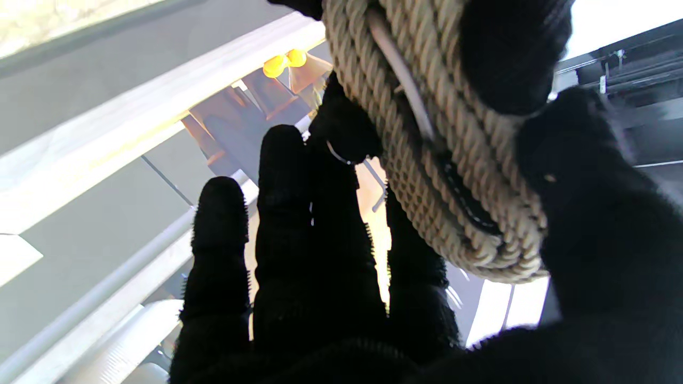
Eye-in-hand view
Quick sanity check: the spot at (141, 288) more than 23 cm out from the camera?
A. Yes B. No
A
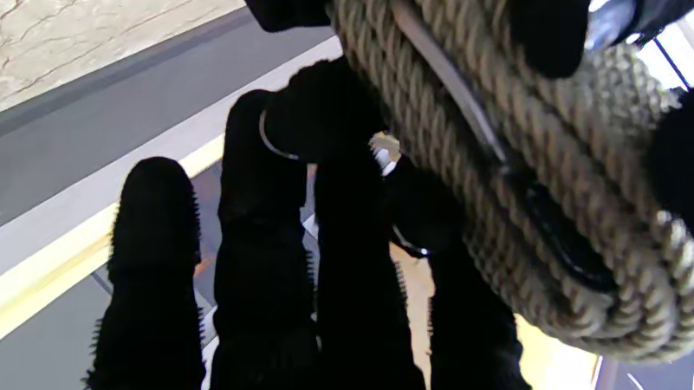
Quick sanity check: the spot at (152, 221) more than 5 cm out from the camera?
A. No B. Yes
B
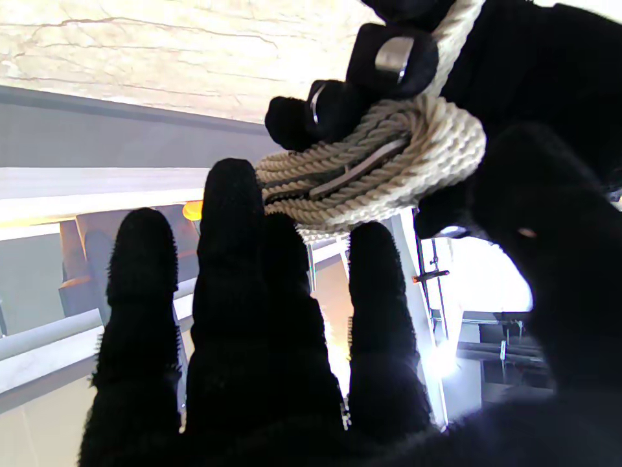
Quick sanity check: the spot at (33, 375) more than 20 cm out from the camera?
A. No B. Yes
B
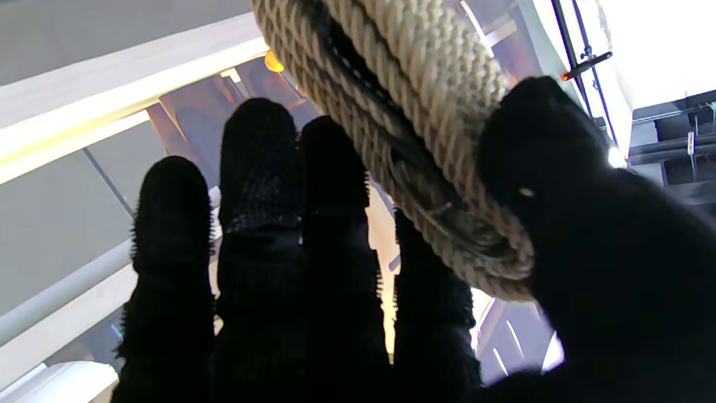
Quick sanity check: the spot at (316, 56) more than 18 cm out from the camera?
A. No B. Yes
A
